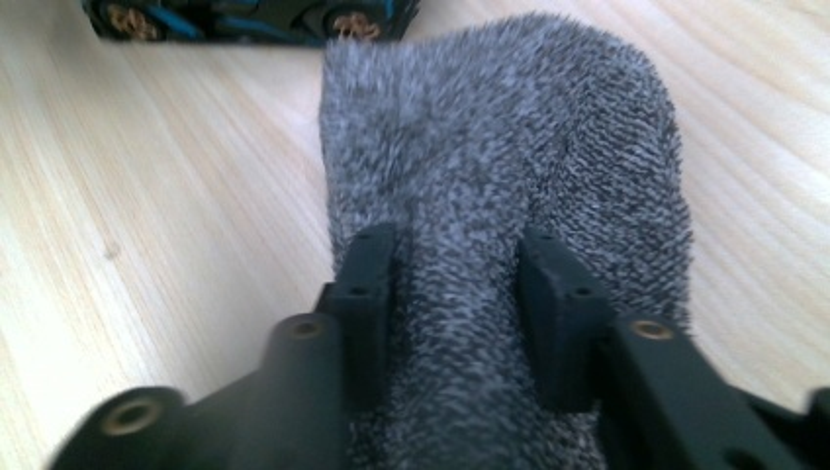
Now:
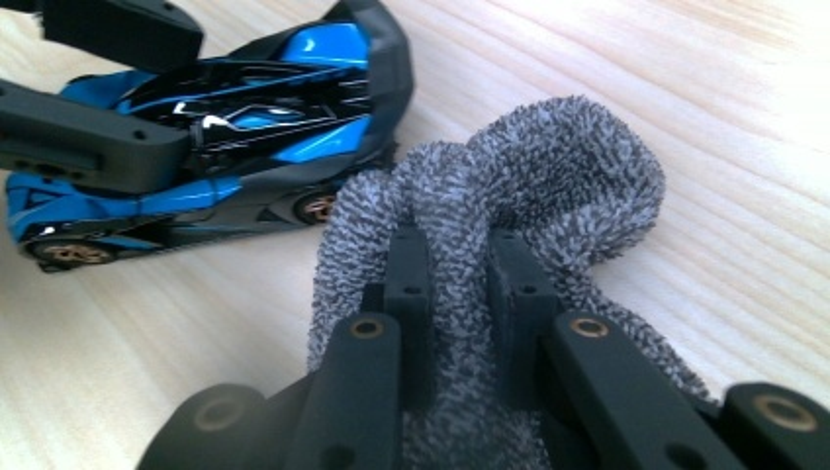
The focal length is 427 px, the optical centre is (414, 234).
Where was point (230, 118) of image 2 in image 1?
out of view
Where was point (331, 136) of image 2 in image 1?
out of view
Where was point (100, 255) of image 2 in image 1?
[150, 31]
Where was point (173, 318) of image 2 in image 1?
[202, 97]
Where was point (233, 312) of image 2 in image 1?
[253, 103]
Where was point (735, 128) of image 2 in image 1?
[709, 49]
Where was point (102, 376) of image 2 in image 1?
[136, 130]
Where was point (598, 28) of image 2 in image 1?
out of view
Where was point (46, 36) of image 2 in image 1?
out of view
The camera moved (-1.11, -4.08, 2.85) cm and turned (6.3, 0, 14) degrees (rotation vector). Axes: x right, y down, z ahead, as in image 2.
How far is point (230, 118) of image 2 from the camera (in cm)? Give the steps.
Same point in image 1: out of view, so can't triangulate
Depth: about 12.5 cm
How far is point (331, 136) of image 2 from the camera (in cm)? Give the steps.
Same point in image 1: out of view, so can't triangulate
Depth: about 12.2 cm
